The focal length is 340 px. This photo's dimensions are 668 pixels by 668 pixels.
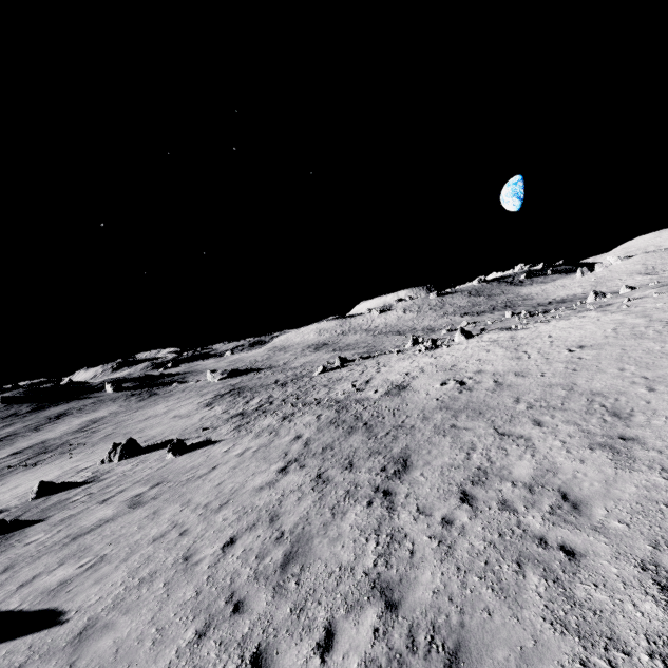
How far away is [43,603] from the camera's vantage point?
786cm

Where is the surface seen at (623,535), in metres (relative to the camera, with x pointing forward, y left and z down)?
(5.46, -4.70, 3.29)

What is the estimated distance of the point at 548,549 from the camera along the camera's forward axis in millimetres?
5645

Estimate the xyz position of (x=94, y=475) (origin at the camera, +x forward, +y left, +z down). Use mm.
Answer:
(19837, 14067, 8362)

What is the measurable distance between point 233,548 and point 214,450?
10.4 meters

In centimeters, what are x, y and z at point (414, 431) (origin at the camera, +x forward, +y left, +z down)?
(1242, -296, 361)

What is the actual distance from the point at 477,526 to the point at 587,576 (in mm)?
1913

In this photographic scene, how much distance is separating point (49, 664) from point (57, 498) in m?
14.3

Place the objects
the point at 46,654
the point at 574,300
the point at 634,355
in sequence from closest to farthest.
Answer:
the point at 46,654 → the point at 634,355 → the point at 574,300

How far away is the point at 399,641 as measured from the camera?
478 centimetres

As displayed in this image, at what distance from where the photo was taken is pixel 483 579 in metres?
5.40

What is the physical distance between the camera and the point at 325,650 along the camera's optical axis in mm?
4934

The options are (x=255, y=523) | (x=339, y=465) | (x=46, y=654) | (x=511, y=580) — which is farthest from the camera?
(x=339, y=465)

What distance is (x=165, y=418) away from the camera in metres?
36.0

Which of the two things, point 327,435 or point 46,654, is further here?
point 327,435

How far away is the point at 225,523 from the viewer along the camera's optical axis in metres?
9.32

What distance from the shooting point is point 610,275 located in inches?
2979

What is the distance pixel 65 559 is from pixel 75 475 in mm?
14533

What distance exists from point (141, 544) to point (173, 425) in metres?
23.1

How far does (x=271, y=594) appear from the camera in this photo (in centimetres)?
629

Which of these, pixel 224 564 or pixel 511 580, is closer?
pixel 511 580

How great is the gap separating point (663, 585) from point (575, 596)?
1.10 meters

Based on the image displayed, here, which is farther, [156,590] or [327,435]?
[327,435]
